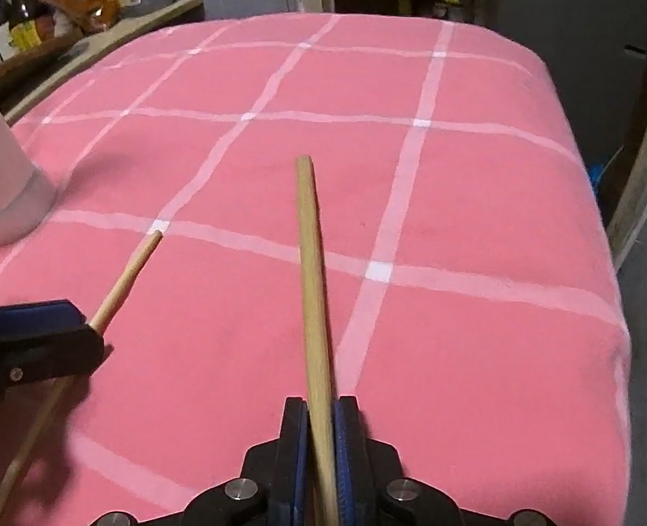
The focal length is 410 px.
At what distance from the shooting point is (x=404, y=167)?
19.6 cm

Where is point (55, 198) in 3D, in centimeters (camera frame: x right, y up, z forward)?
(-17.7, 4.8, 23.0)

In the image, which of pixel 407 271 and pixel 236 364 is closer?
pixel 236 364

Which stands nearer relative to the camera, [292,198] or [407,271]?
[407,271]

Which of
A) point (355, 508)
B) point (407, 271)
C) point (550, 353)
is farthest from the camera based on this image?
point (407, 271)

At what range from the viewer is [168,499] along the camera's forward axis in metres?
0.10

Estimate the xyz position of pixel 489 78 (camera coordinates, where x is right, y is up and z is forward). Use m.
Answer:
(0.115, 0.131, 0.250)

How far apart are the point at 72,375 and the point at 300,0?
772 mm

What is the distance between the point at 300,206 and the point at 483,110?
13.3 cm

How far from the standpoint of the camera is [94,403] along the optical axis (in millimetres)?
130

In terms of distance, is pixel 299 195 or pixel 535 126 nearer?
pixel 299 195

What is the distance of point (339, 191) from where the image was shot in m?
0.19

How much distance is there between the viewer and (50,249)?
0.642 feet

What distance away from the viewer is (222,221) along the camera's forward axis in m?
0.19

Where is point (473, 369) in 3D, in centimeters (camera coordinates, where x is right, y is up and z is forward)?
(5.0, -3.4, 12.6)

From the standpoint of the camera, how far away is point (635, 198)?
715mm

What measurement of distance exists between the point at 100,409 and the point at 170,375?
3.1 cm

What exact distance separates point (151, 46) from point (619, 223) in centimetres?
98.5

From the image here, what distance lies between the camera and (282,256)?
0.17m

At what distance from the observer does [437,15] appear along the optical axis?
1467mm

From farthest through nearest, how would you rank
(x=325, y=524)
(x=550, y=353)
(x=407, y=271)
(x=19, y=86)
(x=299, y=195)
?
(x=19, y=86) > (x=299, y=195) > (x=407, y=271) > (x=550, y=353) > (x=325, y=524)

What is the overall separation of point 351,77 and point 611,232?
885 mm

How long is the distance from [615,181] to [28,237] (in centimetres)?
110.4
